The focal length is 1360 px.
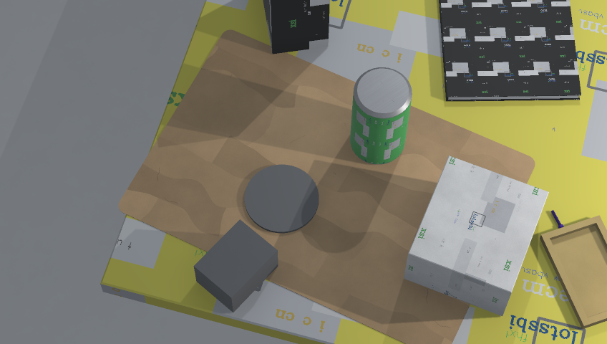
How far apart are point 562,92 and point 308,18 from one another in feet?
1.06

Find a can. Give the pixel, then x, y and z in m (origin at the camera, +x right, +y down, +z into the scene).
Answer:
(380, 115), at (0.086, -0.063, 1.509)

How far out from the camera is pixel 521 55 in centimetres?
167.3

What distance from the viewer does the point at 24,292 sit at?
255.5cm

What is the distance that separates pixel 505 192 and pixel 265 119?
1.024 ft

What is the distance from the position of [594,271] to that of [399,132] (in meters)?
0.27

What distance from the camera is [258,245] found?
1519 mm

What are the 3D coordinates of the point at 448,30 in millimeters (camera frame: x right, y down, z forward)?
(181, -176, 1689)

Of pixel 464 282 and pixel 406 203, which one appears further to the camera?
pixel 406 203

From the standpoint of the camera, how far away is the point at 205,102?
1653 millimetres

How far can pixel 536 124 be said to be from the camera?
1.64m

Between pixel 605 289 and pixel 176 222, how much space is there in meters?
0.50

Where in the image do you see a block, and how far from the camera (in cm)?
(236,265), 150.8 cm

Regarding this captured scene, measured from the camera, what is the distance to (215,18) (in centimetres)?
170.9

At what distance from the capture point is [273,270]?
155.2 cm

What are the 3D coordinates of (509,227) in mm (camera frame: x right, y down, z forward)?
(228, 61, 1499)

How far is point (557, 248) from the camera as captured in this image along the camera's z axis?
1.57m

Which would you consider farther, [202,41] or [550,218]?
[202,41]
